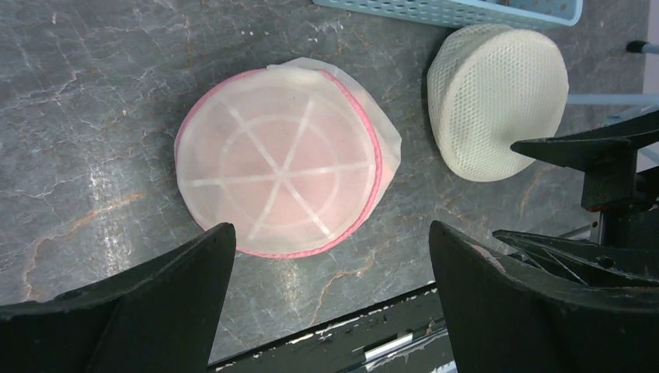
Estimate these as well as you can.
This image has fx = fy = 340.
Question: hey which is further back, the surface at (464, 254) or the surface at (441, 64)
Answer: The surface at (441, 64)

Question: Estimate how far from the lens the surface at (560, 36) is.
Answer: 0.479 metres

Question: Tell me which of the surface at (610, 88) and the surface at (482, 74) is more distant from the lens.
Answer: The surface at (610, 88)

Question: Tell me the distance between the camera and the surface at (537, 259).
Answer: 0.288 metres

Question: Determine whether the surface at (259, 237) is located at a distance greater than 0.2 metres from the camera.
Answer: Yes

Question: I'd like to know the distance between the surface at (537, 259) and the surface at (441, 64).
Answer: 0.209 metres

